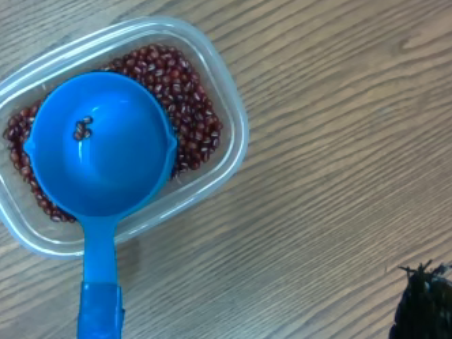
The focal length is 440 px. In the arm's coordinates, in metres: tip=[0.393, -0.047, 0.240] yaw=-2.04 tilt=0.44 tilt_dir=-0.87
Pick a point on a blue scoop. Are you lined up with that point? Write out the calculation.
Blue scoop: at (101, 173)
Where the gripper would land: (138, 180)
Error right in the picture ≈ -0.022 m
Error up in the picture ≈ 0.003 m
Picture right, in the arm's axes = (cos(yaw), sin(yaw)) = (cos(-2.04), sin(-2.04)) = (-0.452, -0.892)
Picture up, in the arm's axes = (-sin(yaw), cos(yaw)) = (0.892, -0.452)
Move = error right × picture right + error up × picture up = -0.022 × (-0.452, -0.892) + 0.003 × (0.892, -0.452) = (0.013, 0.018) m
New position = tip + move = (0.393, -0.047) + (0.013, 0.018) = (0.406, -0.029) m
Distance to move = √(0.013² + 0.018²) = 0.022 m
Lined up (within 0.02 m)? 0.022 ≥ 0.02, so no
